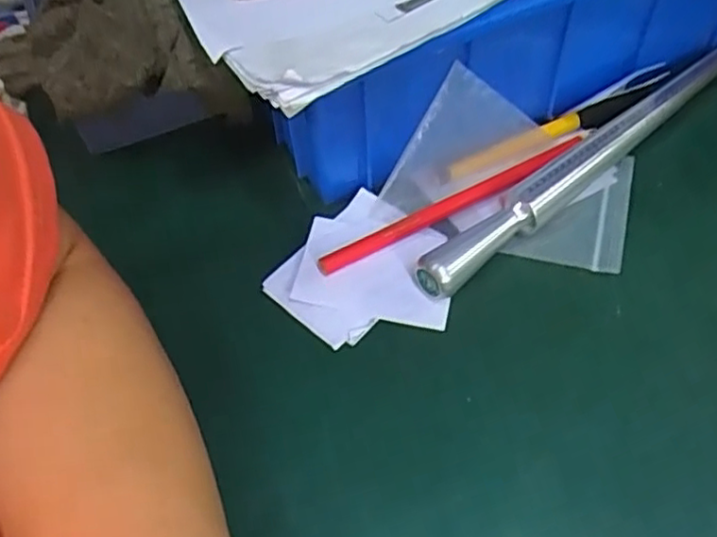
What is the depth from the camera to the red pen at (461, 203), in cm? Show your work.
Edges: (320, 269), (579, 142)
True size parallel to the image plane ≈ 14.3 cm
Size in the image = √((579 − 320)² + (269 − 142)²) = 288 px
Focal length ≈ 660 px
Distance = focal length × true size / size in the image = 660 × 14.3 / 288 = 32.8 cm
